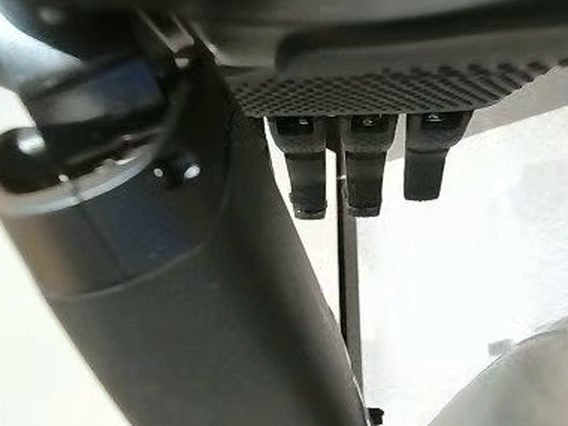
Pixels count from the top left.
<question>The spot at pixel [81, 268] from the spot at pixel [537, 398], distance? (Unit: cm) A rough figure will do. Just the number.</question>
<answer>12</answer>
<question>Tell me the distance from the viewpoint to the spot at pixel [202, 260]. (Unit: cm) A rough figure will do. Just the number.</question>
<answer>5</answer>
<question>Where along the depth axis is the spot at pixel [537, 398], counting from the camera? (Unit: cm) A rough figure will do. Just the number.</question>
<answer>11</answer>
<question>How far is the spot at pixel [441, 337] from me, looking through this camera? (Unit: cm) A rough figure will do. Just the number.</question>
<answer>69</answer>
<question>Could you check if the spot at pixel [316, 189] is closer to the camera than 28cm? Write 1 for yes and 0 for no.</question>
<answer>1</answer>
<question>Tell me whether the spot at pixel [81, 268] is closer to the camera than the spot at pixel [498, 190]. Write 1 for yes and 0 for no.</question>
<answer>1</answer>
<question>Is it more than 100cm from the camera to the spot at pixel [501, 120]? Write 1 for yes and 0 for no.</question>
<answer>0</answer>
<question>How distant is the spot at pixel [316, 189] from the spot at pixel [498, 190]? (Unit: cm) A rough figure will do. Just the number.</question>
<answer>61</answer>
